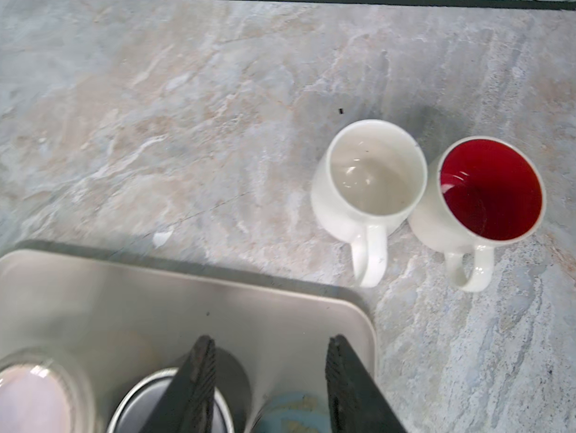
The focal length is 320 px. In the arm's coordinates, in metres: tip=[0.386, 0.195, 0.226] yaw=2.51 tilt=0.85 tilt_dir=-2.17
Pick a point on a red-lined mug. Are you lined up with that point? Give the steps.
Red-lined mug: pixel (489, 188)
Going straight down, the gripper lands at: (274, 324)
Error right in the image ≈ 0.201 m
Error up in the image ≈ 0.113 m
Image right, in the arm's axes = (cos(yaw), sin(yaw)) = (cos(2.51), sin(2.51)) = (-0.807, 0.590)
Image up, in the arm's axes = (-sin(yaw), cos(yaw)) = (-0.590, -0.807)
Move = error right × image right + error up × image up = 0.201 × (-0.807, 0.590) + 0.113 × (-0.590, -0.807) = (-0.229, 0.027) m
Target = tip + move = (0.386, 0.195) + (-0.229, 0.027) = (0.157, 0.222) m
Distance to move = √((-0.229)² + 0.027²) = 0.231 m
Lined up (within 0.02 m)? 0.231 ≥ 0.02, so no
